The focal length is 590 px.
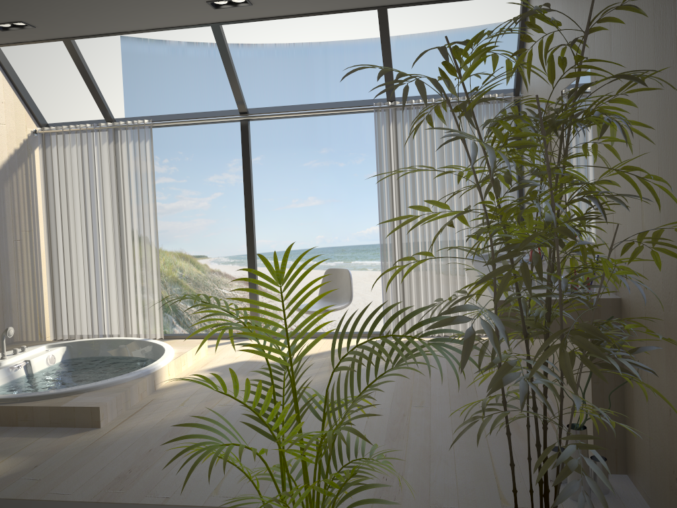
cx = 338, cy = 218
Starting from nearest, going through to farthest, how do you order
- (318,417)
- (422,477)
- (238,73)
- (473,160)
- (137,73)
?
1. (473,160)
2. (318,417)
3. (422,477)
4. (137,73)
5. (238,73)

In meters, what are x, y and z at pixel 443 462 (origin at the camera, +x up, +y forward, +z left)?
(-1.15, 2.75, -0.50)

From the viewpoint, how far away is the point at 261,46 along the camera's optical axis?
15.5 meters

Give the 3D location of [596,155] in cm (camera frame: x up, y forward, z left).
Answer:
(18, 163, -72)

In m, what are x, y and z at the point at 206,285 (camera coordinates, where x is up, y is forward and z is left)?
(-1.73, 15.23, 3.43)

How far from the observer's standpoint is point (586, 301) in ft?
4.59

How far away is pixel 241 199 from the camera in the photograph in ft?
50.7

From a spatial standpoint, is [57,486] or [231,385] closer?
[57,486]

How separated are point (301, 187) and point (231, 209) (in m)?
1.94

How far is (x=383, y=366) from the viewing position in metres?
4.38

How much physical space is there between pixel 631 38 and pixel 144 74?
1392cm

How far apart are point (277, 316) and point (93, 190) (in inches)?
185

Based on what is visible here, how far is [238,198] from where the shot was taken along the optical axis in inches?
608

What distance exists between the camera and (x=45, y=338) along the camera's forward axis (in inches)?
225

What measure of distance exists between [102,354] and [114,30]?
2737 mm

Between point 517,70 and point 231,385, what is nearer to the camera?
point 231,385

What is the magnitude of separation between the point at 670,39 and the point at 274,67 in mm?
14334

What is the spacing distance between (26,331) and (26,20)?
9.15ft

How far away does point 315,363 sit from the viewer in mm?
4559

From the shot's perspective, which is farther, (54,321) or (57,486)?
(54,321)

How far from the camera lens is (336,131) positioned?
15.6 meters

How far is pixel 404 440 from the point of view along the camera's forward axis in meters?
3.03

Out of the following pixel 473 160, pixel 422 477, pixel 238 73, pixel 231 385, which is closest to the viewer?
pixel 473 160
